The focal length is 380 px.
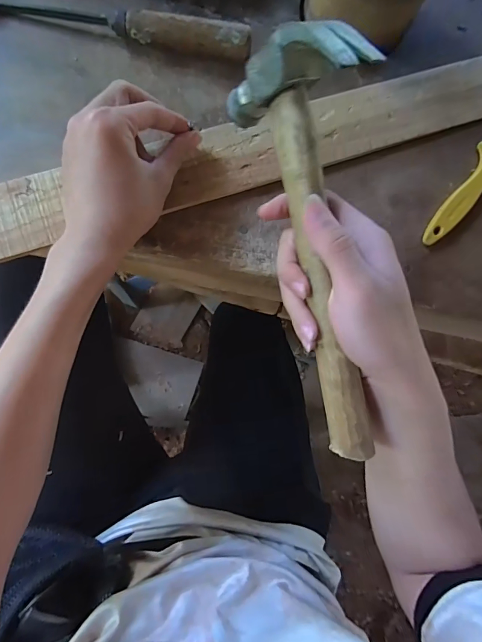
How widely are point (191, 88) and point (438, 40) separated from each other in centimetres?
25.4

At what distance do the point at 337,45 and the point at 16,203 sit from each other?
0.858 feet

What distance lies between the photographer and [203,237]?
327 mm

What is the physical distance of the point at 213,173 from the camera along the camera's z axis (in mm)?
327

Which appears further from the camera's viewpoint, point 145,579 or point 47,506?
point 47,506

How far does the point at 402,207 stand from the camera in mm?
361

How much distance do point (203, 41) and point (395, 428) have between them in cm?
35.7

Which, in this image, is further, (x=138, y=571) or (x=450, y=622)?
(x=138, y=571)

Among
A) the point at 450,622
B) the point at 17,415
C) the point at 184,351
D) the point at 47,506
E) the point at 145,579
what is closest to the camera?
the point at 17,415

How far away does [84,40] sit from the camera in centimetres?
32.7

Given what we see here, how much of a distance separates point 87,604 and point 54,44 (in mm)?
525

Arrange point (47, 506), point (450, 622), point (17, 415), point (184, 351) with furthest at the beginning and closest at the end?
point (184, 351) > point (47, 506) > point (450, 622) > point (17, 415)

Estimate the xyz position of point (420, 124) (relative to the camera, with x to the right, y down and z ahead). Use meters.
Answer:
(0.168, -0.187, 0.363)

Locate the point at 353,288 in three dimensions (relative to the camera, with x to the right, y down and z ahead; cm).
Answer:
(6.5, -2.0, 22.5)

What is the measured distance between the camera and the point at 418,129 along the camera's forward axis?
362 mm

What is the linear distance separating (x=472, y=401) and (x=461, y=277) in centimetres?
97.3

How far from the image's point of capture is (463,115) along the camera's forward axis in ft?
1.214

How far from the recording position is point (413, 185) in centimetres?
36.3

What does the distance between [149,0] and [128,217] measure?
0.238 meters

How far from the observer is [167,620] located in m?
0.345

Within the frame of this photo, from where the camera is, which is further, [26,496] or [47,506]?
[47,506]

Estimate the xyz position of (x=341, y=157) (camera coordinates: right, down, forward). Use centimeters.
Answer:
(9.1, -15.0, 34.7)

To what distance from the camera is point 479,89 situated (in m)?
0.376
